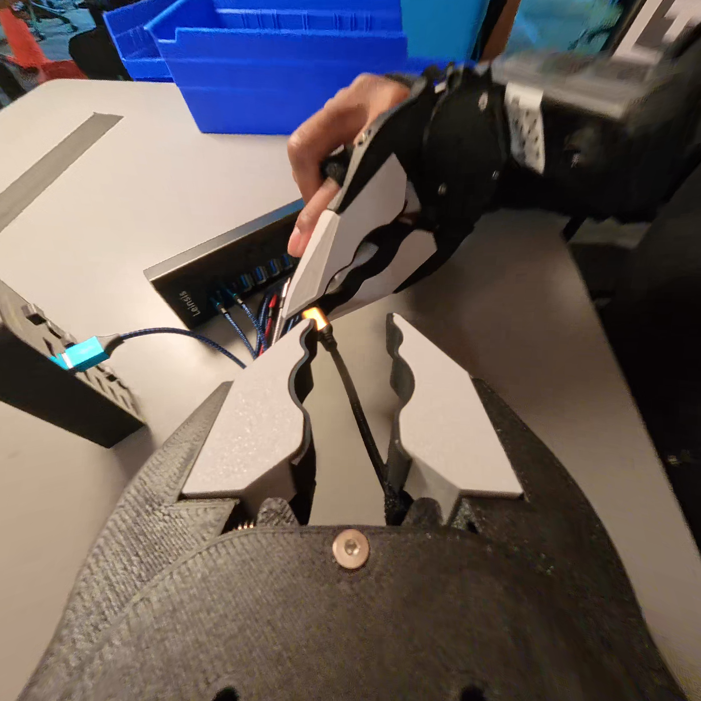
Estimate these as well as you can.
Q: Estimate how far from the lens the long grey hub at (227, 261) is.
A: 22.1 centimeters
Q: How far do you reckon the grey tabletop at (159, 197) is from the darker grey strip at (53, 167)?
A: 16.3 centimeters
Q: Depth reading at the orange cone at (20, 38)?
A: 260.2 centimeters
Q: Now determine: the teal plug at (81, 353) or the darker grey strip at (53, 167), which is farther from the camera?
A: the darker grey strip
